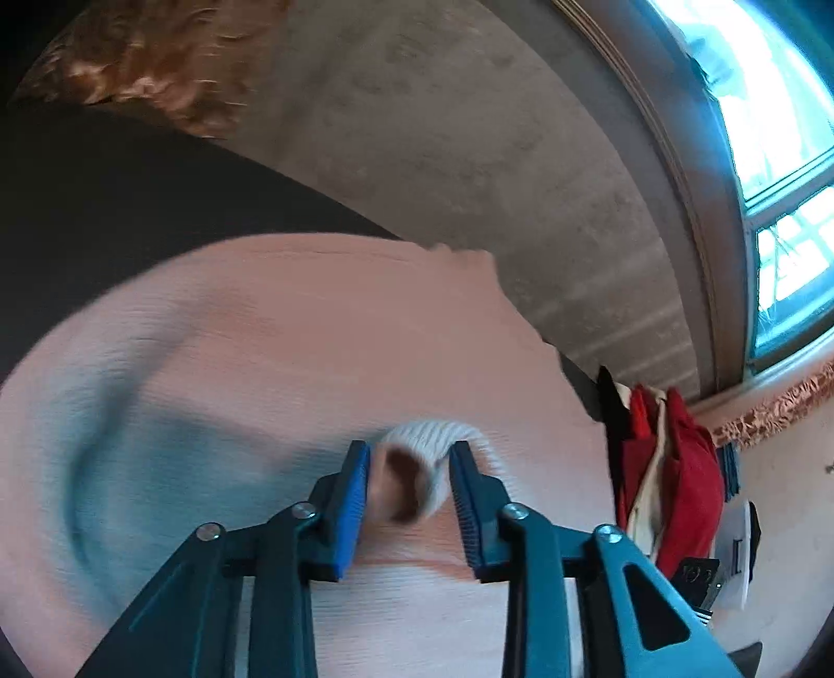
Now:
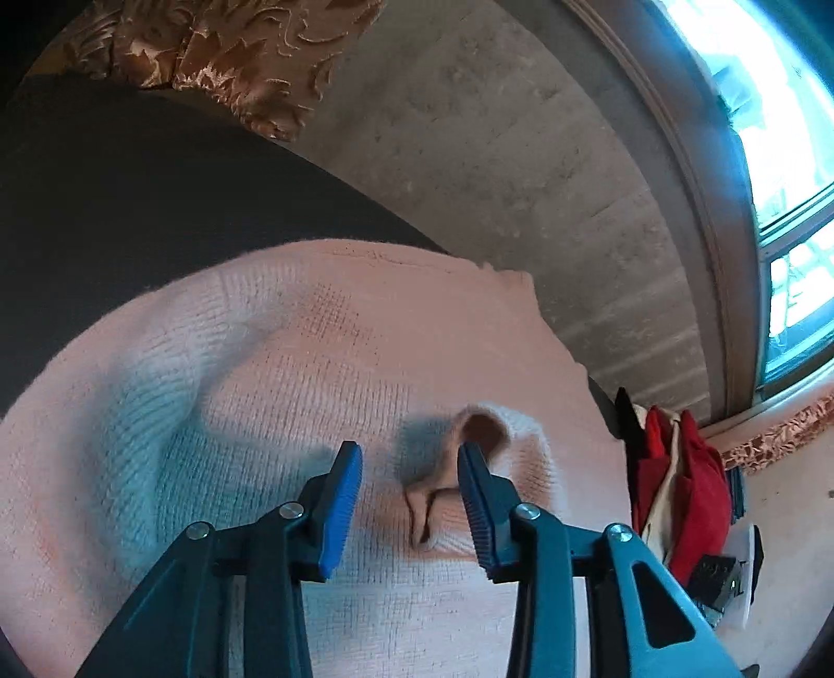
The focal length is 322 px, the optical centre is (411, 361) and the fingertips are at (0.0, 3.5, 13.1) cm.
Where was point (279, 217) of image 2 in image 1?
[210, 218]
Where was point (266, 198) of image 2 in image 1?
[199, 200]
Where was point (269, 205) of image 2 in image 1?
[202, 207]
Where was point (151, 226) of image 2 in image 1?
[91, 242]
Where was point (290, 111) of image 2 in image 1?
[221, 109]
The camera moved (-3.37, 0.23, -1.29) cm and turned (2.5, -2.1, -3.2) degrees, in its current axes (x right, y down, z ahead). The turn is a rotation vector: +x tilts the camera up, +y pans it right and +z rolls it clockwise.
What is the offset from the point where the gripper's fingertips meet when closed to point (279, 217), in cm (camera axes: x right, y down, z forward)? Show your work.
Same point in image 1: (210, 218)
Lens distortion: too large to triangulate
Depth ≈ 20.7 cm
Right of the camera ≈ -9.8 cm
Down from the camera ≈ -10.7 cm
Offset = (right, down, depth) - fingertips = (-9.8, -10.7, 20.7) - (0.0, 3.5, 13.1) = (-9.8, -14.2, 7.6) cm
Is that point where the fingertips would close? no
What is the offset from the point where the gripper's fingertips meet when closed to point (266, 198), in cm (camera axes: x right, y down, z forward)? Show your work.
Same point in image 1: (199, 200)
Lens distortion: too large to triangulate
Depth ≈ 20.6 cm
Right of the camera ≈ -11.2 cm
Down from the camera ≈ -12.6 cm
Offset = (right, down, depth) - fingertips = (-11.2, -12.6, 20.6) - (0.0, 3.5, 13.1) = (-11.2, -16.1, 7.5) cm
Is that point where the fingertips would close? no
